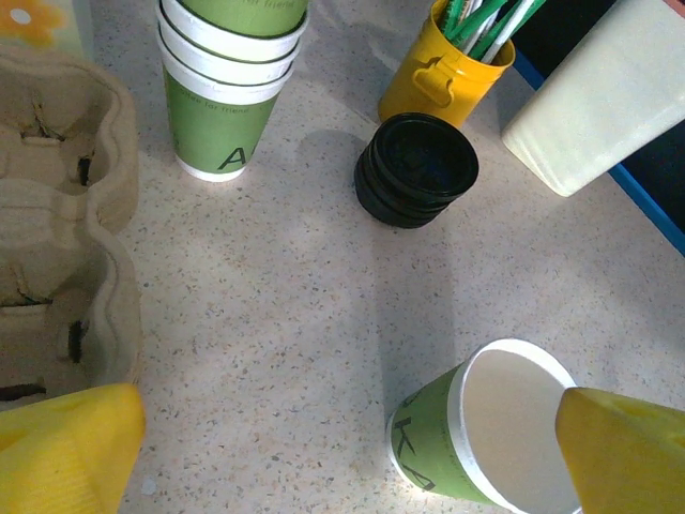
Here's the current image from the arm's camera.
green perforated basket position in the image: green perforated basket not visible
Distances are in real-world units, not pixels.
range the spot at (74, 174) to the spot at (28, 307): 88 millimetres
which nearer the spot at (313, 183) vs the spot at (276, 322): the spot at (276, 322)
